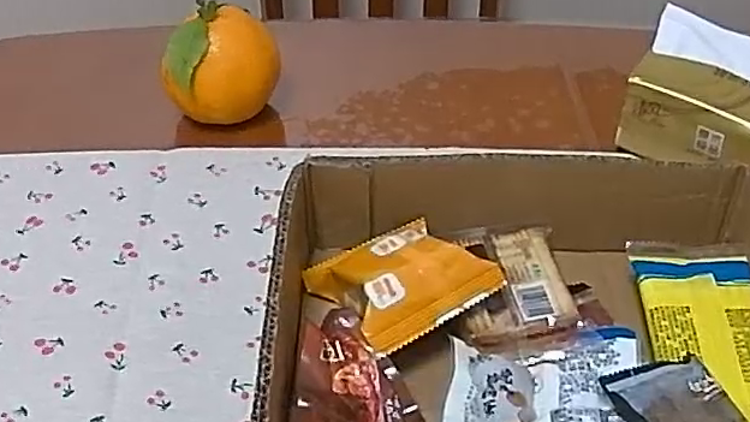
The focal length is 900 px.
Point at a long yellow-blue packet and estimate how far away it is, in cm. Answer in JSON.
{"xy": [720, 354], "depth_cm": 39.4}
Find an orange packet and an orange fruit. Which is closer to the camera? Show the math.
Orange packet: at (402, 281), depth ≈ 40.0 cm
Orange fruit: at (221, 71), depth ≈ 54.9 cm
Compare the depths: 40.0 < 54.9
Answer: orange packet
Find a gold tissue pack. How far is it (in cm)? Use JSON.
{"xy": [726, 113], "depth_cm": 49.8}
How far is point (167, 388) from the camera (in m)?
0.43
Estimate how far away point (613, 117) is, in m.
0.59
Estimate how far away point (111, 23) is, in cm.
136.2
